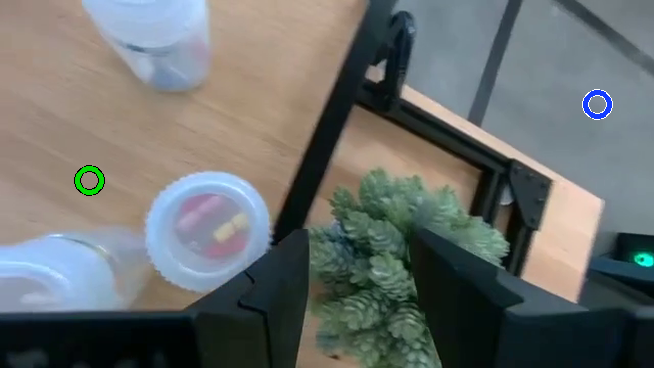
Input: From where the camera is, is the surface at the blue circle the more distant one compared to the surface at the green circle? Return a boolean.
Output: True
